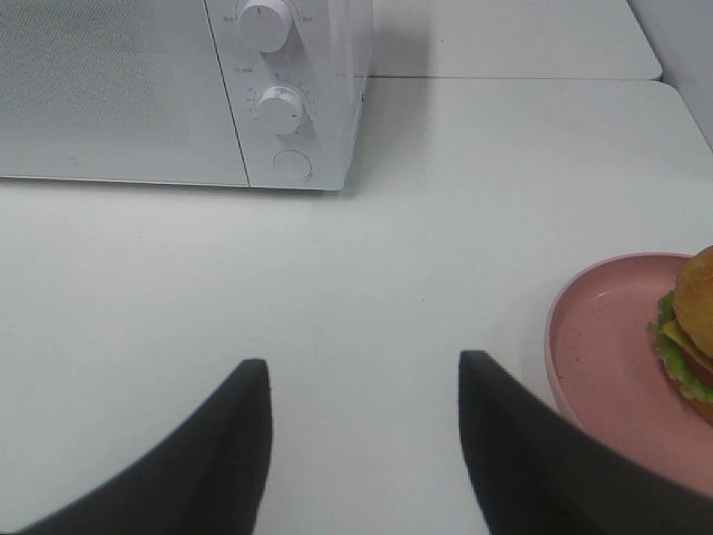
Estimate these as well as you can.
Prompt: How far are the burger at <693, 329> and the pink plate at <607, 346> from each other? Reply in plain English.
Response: Just about 6.9 centimeters.

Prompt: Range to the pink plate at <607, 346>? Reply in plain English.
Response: I'd estimate 41.1 centimeters.

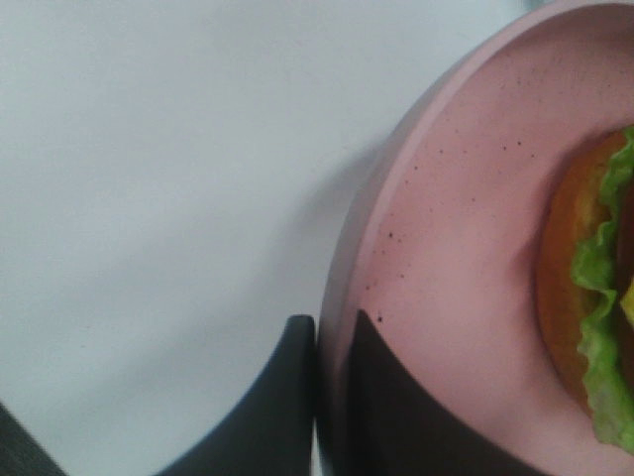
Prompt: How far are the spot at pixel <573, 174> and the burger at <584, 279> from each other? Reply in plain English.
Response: Just about 3.4 centimeters.

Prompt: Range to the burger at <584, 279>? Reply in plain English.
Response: I'd estimate 14.1 centimeters.

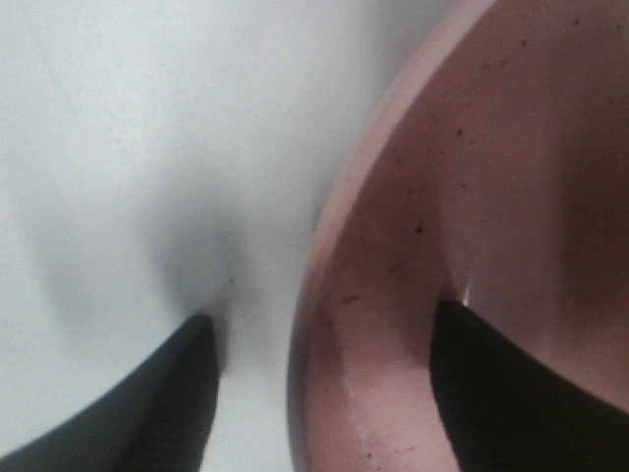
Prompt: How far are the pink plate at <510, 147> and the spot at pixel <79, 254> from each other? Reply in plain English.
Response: Just about 10.1 centimeters.

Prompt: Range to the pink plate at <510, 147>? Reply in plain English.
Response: I'd estimate 10.9 centimeters.

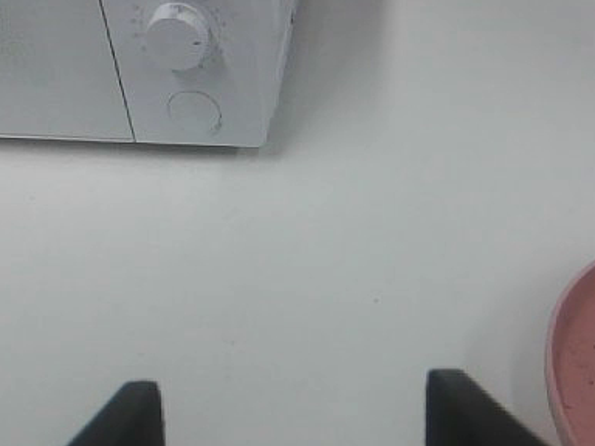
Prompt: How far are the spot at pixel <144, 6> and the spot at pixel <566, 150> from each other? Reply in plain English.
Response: Just about 30.2 centimeters.

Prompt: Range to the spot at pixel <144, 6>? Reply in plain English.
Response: I'd estimate 45.9 centimeters.

